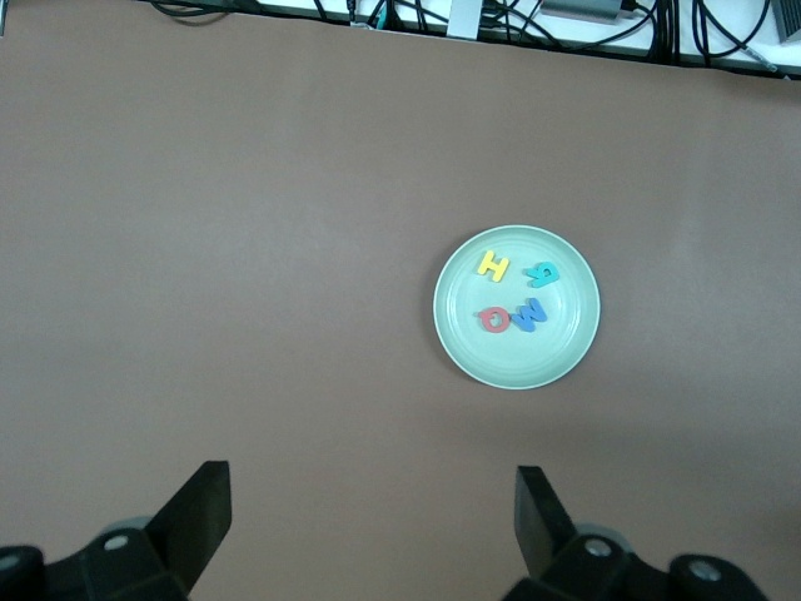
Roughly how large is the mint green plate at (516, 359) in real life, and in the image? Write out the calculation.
True size ≈ 20.0 cm
Edges: (433, 307), (600, 307)
Size in pixels = 600 - 433 = 167 px
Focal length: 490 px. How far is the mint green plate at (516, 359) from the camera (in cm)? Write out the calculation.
Distance from the camera = focal length × true size / size in pixels = 490 × 20.0 / 167 = 58.7 cm
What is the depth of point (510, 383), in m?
0.592
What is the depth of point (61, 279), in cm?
64.4
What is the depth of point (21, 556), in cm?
10.4
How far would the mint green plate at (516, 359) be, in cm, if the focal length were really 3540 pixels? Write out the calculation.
Distance from the camera = focal length × true size / size in pixels = 3540 × 20.0 / 167 = 424.0 cm
